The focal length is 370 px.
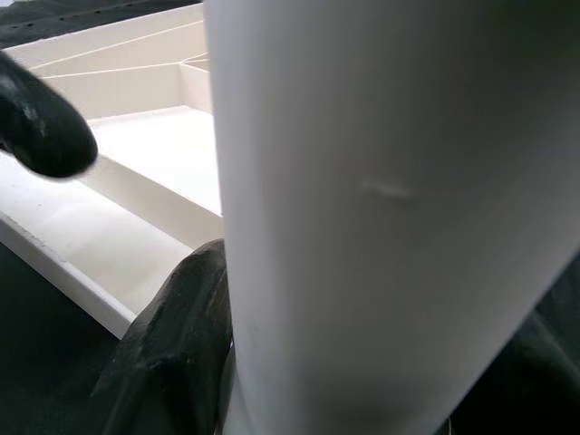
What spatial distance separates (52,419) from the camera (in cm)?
12.0

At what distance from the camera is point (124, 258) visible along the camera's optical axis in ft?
0.565

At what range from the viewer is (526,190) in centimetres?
5.1

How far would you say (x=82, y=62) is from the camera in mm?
296

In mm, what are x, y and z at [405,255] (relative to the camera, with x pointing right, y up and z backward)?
(17, -6, -53)

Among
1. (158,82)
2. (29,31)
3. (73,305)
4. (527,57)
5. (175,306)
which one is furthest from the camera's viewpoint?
(29,31)

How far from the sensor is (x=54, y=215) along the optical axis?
7.72 inches

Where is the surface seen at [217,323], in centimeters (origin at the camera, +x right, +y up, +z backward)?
(-1.3, -1.9, -6.3)

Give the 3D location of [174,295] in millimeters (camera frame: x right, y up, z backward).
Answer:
(-20, -15, -65)

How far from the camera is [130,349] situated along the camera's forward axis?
58 mm

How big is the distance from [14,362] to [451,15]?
170 millimetres

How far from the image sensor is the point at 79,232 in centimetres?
18.6

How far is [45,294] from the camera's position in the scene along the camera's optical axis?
15.6 centimetres

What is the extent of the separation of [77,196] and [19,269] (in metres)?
0.057

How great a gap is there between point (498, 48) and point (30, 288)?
0.610 feet

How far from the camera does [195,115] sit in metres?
0.276

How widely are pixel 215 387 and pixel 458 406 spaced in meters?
0.041

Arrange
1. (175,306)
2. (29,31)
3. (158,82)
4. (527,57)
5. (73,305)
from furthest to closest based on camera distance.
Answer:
(29,31) > (158,82) > (73,305) > (175,306) > (527,57)

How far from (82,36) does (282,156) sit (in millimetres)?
354

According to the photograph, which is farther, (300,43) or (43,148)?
(43,148)

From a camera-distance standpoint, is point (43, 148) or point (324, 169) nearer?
point (324, 169)

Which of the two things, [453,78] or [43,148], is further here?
[43,148]
